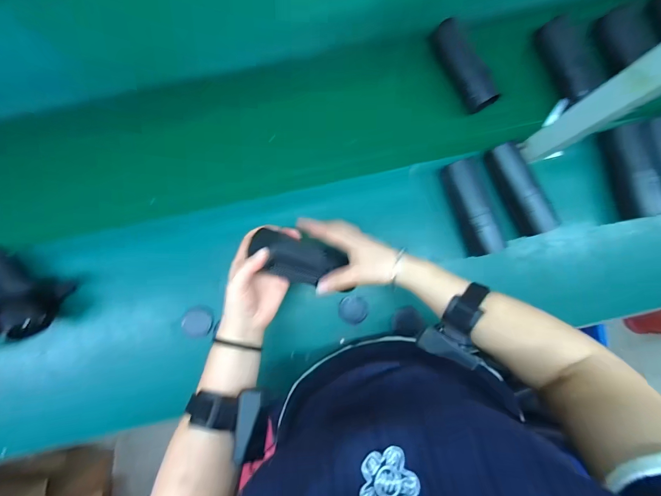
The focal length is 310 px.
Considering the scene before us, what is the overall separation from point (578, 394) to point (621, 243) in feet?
1.377

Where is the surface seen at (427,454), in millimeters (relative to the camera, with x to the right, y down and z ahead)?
(62, 132, 197)

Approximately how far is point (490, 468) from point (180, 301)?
0.601 meters

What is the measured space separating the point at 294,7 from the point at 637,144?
887 millimetres

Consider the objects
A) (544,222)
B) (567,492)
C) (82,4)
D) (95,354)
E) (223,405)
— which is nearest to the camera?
(567,492)

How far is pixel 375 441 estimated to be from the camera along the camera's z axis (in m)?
0.212

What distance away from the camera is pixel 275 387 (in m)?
0.522

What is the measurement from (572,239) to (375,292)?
0.378 metres

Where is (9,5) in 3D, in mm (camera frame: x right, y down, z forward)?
(-742, -560, 733)

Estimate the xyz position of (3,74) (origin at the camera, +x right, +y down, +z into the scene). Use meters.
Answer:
(-0.891, -0.472, 0.861)

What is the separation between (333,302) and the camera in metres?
0.549

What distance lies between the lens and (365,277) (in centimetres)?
39.5

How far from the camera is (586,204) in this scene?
1.959 feet

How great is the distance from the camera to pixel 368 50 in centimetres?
94.4

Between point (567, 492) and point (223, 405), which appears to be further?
point (223, 405)

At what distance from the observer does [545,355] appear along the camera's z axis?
306mm

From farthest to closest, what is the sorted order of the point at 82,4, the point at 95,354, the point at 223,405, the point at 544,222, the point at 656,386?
the point at 656,386 > the point at 82,4 > the point at 95,354 > the point at 544,222 > the point at 223,405

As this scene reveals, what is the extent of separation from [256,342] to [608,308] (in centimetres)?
64.6

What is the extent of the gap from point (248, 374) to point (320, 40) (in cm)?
96.6

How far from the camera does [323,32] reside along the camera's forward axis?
93.1cm

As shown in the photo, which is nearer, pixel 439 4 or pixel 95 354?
pixel 95 354

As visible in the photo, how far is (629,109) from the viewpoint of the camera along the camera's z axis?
15.04 inches

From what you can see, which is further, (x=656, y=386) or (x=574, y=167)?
(x=656, y=386)
